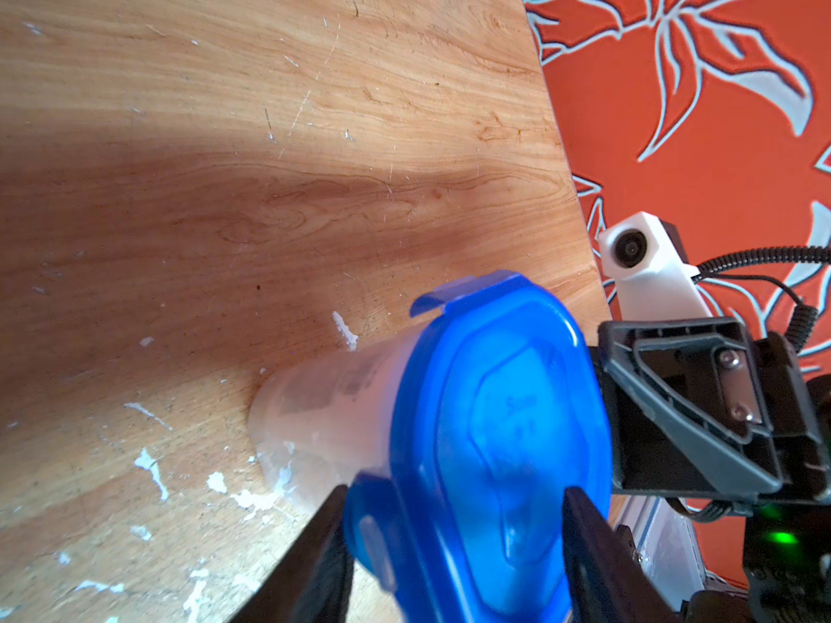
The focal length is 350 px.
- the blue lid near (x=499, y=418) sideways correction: 0.9 cm to the right
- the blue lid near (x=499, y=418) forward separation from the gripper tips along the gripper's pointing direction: 0.6 cm
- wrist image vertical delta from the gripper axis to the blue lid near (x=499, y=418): 2.3 cm up
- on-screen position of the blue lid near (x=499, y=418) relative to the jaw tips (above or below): above
